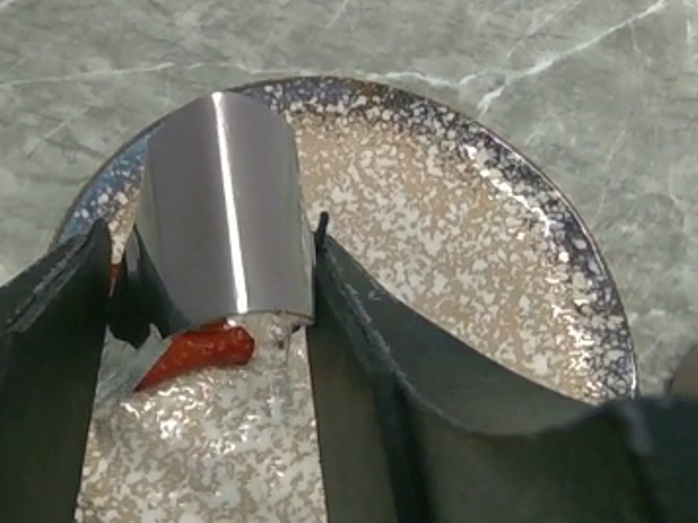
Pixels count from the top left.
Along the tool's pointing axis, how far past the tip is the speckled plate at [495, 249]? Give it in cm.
12.3 centimetres along the approach axis.

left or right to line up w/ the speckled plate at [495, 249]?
Right for the speckled plate at [495, 249].

